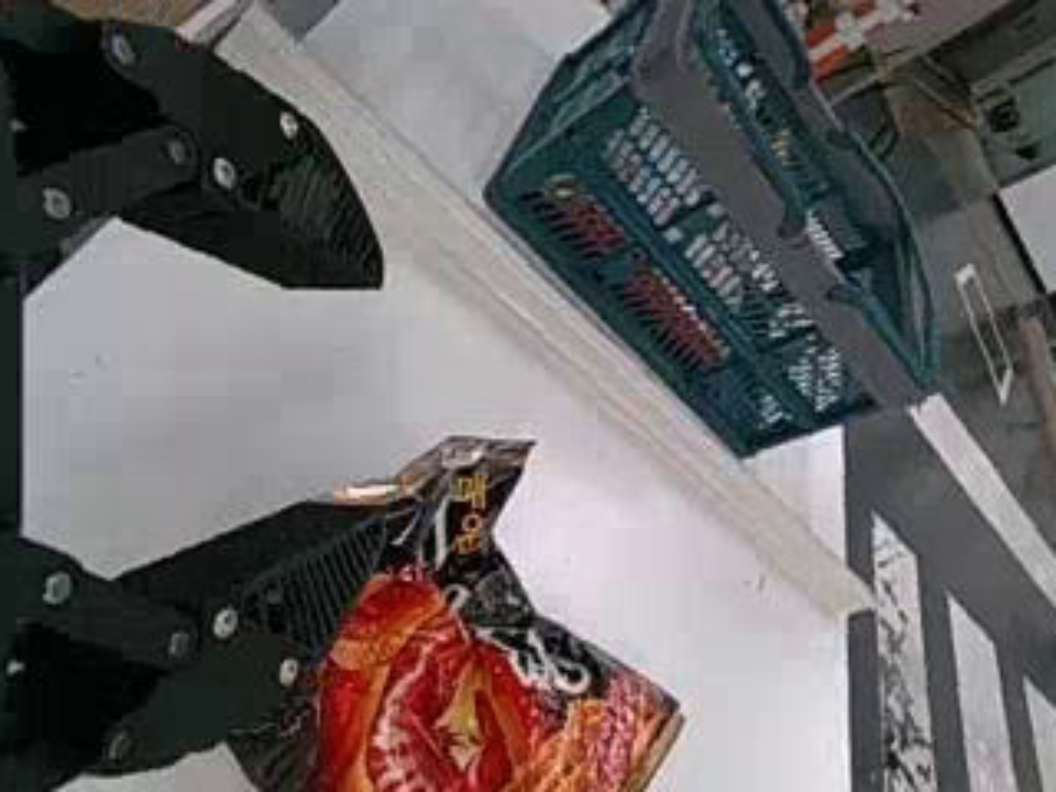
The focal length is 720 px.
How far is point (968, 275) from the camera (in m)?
6.236
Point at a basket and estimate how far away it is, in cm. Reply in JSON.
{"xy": [691, 189], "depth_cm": 42.1}
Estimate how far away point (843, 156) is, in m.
0.577
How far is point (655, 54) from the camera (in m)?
0.361
